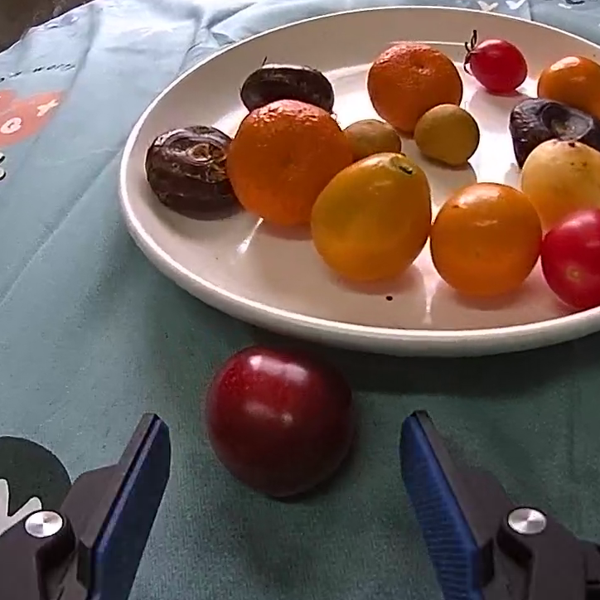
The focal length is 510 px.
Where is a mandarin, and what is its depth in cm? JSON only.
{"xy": [287, 148], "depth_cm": 16.9}
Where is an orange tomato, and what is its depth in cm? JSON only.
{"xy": [486, 230], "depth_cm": 14.0}
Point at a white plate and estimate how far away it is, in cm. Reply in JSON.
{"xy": [264, 275], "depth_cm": 18.0}
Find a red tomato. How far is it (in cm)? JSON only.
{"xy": [587, 253], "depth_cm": 12.7}
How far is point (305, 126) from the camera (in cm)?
17.1
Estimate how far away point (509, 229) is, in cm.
13.8
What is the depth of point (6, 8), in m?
1.095
